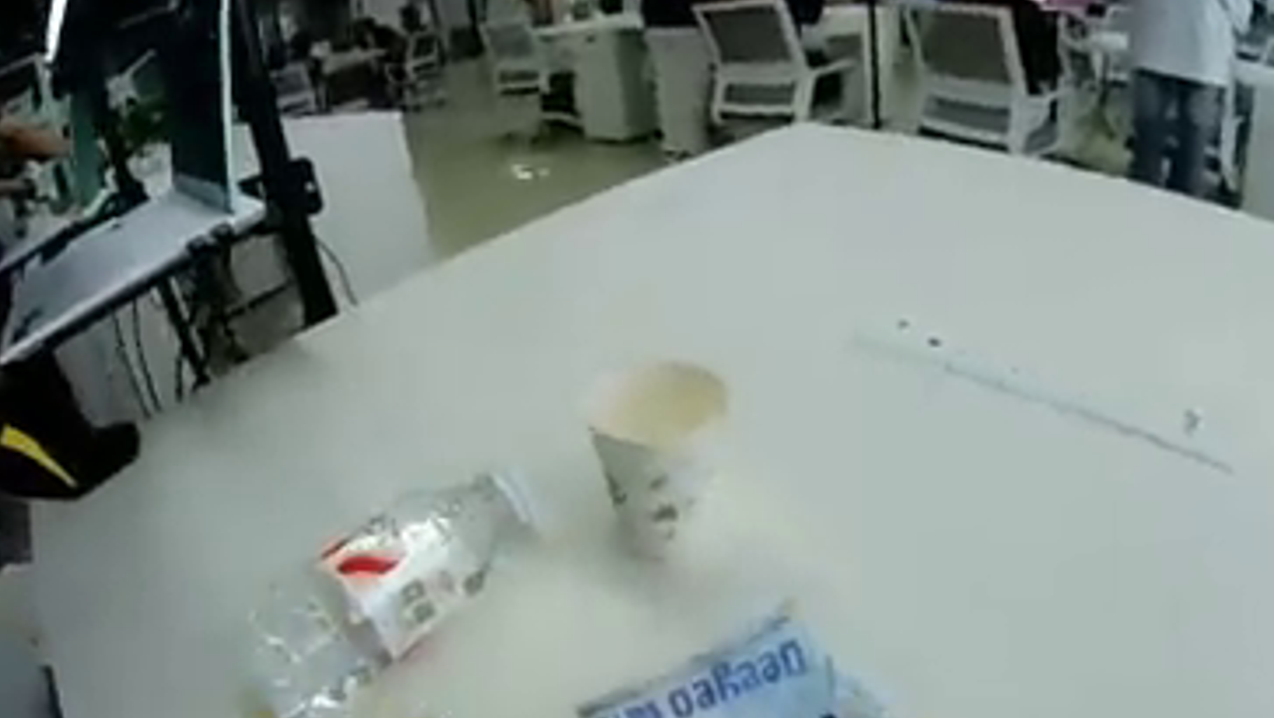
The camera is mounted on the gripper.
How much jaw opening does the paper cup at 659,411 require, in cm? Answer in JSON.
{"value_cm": 5.4}
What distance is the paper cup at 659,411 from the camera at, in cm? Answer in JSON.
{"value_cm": 37.1}
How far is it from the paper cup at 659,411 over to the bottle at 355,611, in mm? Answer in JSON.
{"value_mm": 176}
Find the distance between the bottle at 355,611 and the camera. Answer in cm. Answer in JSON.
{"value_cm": 29.6}
